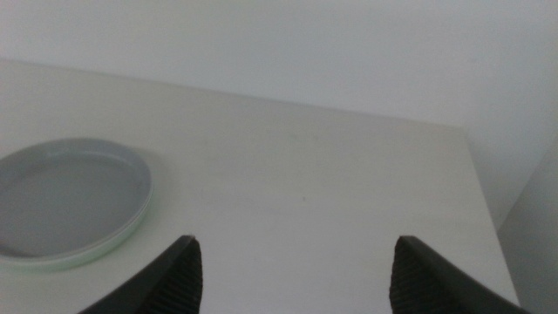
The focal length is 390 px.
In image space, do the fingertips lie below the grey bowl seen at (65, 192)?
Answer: yes
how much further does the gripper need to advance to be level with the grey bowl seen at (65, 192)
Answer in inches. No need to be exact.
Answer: roughly 12 inches
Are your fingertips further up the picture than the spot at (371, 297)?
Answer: yes
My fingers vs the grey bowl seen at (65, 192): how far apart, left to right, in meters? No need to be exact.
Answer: 0.25 meters to the left
